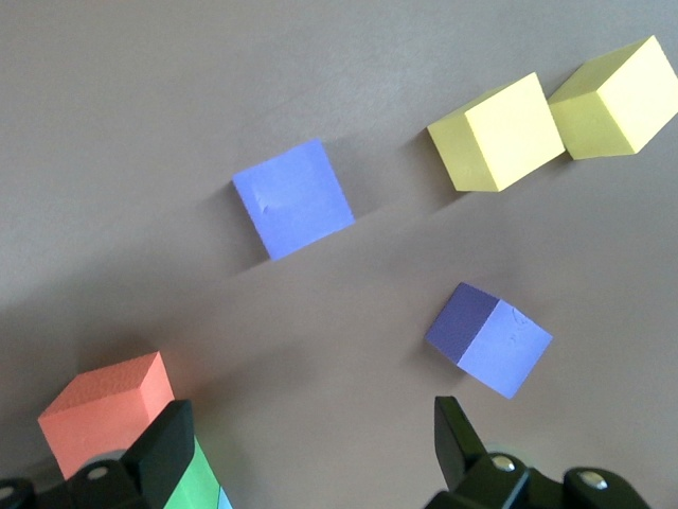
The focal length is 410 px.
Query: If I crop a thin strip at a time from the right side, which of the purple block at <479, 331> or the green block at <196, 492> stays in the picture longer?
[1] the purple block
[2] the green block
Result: 2
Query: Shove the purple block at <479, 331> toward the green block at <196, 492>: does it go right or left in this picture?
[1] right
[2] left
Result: 2
